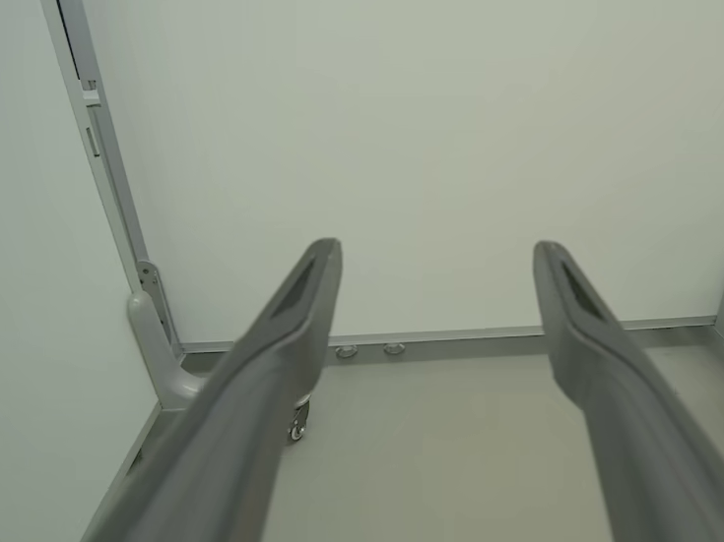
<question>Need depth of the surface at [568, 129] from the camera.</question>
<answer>About 616 millimetres.</answer>
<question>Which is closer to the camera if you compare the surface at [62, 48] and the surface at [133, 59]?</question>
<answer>The surface at [62, 48].</answer>
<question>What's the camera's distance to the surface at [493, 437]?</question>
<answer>About 687 millimetres.</answer>
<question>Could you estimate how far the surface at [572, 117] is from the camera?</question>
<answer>About 607 millimetres.</answer>
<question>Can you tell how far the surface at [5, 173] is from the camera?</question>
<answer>About 430 millimetres.</answer>
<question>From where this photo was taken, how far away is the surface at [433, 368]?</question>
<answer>About 819 millimetres.</answer>
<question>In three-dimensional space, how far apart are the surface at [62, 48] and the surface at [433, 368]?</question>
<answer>About 656 millimetres.</answer>
